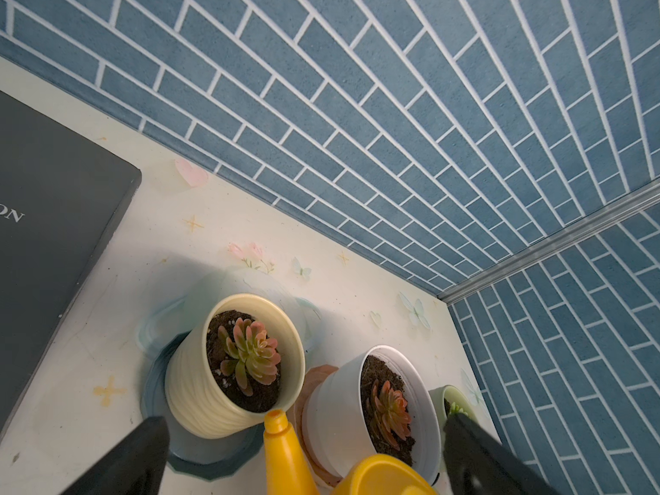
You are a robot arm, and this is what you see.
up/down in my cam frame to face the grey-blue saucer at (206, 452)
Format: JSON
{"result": "down"}
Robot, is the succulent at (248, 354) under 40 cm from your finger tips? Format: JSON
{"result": true}
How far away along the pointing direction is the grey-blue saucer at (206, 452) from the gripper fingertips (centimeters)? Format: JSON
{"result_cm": 10.4}
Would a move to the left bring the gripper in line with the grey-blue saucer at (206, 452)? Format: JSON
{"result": true}
